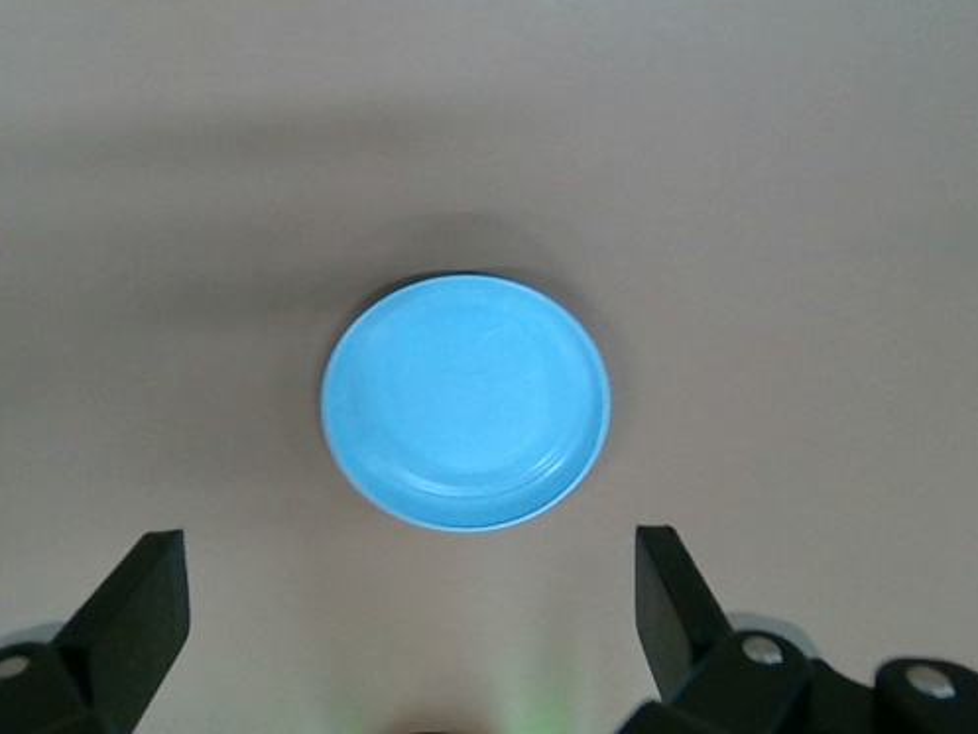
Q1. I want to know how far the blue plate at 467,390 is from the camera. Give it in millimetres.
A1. 546

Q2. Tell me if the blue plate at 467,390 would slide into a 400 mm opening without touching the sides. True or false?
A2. True

